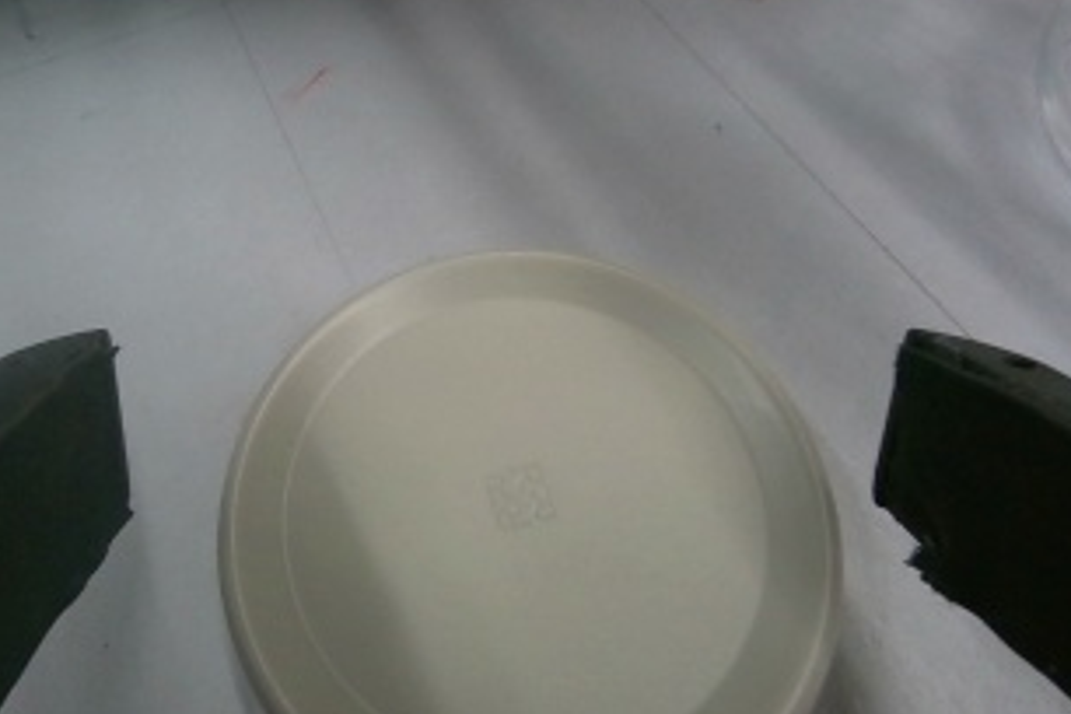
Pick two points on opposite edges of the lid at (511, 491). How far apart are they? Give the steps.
Real span ≈ 7.8 cm
Edge pixels: (229, 491), (827, 491)
Span in the image = 827 - 229 = 598 px
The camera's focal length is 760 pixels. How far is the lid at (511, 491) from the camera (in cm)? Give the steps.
Depth = focal length * real span / span in the image = 760 * 7.8 / 598 = 9.9 cm
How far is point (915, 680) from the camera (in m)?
0.102
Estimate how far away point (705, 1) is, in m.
0.181
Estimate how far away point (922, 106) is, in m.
0.158
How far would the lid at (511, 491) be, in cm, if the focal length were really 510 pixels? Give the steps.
Depth = focal length * real span / span in the image = 510 * 7.8 / 598 = 6.7 cm
